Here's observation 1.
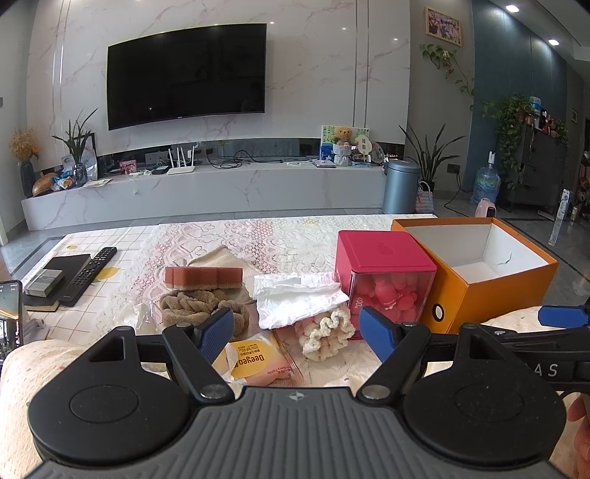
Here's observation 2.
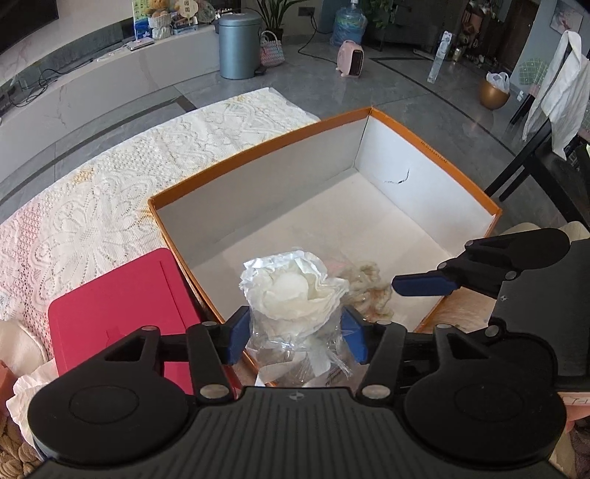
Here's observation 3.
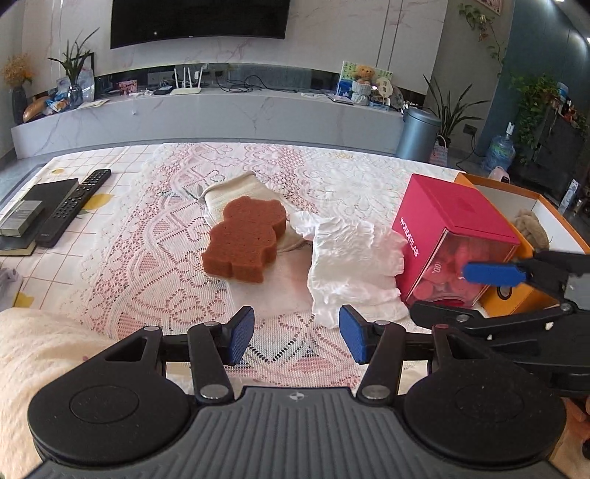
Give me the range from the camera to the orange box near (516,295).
0.25 m
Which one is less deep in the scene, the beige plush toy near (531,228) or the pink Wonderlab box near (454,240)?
the pink Wonderlab box
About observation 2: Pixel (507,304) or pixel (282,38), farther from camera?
pixel (282,38)
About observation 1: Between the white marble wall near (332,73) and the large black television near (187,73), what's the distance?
1.04 m
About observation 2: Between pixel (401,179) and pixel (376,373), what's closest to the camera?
pixel (376,373)
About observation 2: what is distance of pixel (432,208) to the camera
0.32 m
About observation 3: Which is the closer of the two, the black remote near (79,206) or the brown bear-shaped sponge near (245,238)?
the brown bear-shaped sponge
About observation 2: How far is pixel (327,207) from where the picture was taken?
0.35 m
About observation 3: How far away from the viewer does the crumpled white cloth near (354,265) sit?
0.27 m
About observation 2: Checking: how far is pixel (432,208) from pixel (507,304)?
0.26 m
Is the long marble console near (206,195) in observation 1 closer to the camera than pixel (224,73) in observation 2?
no
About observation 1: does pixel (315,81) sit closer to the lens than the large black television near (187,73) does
no
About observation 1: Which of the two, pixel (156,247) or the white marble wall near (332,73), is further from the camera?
the white marble wall near (332,73)
